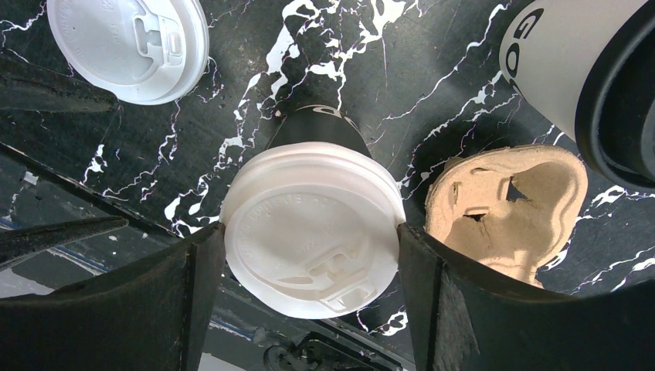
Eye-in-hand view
<question>Guess how far the spot at 477,328 is from the lens. [centimetres]</question>
<answer>about 7.1cm</answer>
<question>need distance the spot at 477,328 to the spot at 585,116
[centimetres]</question>
<answer>about 10.8cm</answer>
<question>How much is the distance from the spot at 160,31 to the spot at 325,346 in centimetres?</question>
<answer>about 33.4cm</answer>
<question>The spot at 160,31 is it farther from camera than the spot at 401,350?</question>
<answer>no</answer>
<question>Can you estimate how far the spot at 83,222 is from the spot at 106,116 in centimetres?</question>
<answer>about 14.5cm</answer>
<question>Where along the depth axis is the spot at 325,346, counting from the camera in centimetres?</question>
<answer>about 37.1cm</answer>
<question>From where this photo was taken, how far away is the spot at 83,222 in centimetres?</question>
<answer>about 12.4cm</answer>
